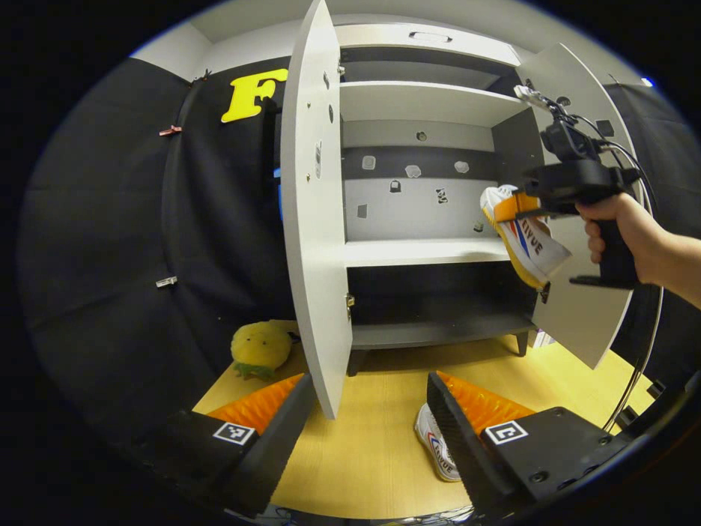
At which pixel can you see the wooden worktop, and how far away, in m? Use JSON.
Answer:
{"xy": [371, 442], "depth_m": 0.320}

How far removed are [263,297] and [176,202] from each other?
0.585 metres

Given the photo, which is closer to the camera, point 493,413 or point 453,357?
point 493,413

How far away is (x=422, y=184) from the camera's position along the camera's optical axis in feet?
2.212

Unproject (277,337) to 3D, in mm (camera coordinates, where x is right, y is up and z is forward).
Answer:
(-199, -224, 593)

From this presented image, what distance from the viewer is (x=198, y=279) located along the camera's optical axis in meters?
0.849

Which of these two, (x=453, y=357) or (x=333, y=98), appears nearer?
(x=333, y=98)

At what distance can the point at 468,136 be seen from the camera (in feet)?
2.017

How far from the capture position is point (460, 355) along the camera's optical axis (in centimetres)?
55.7

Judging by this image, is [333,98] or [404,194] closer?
[333,98]

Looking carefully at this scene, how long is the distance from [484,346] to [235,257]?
3.015 ft

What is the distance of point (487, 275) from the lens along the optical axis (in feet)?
2.327

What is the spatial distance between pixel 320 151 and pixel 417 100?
439mm

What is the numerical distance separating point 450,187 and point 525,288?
409mm

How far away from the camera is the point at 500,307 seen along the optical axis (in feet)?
1.845

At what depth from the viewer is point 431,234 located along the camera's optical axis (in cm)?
70.9

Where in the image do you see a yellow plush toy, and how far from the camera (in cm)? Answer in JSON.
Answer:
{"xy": [258, 348], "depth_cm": 53.8}

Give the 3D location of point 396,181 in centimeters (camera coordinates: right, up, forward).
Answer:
(13.6, 28.1, 67.9)

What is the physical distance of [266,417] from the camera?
0.091 metres
